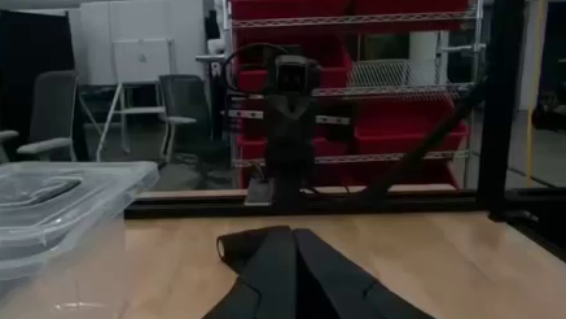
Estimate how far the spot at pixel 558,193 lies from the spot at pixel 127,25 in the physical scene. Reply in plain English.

distance from the spot at pixel 127,25 to the spot at pixel 558,193 is roughly 5.11 m

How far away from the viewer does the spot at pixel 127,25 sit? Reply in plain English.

In camera coordinates, the spot at pixel 127,25 has a depth of 5.00 m.

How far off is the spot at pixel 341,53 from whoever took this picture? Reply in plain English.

The depth of the spot at pixel 341,53 is 2.17 m.

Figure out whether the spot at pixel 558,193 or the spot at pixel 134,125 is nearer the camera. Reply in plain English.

Of the spot at pixel 134,125 and the spot at pixel 558,193, the camera is closer to the spot at pixel 558,193.

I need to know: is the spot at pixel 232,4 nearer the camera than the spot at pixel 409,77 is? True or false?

true

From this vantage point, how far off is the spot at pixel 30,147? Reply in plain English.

Relative to the camera, the spot at pixel 30,147 sits at a depth of 1.81 m.

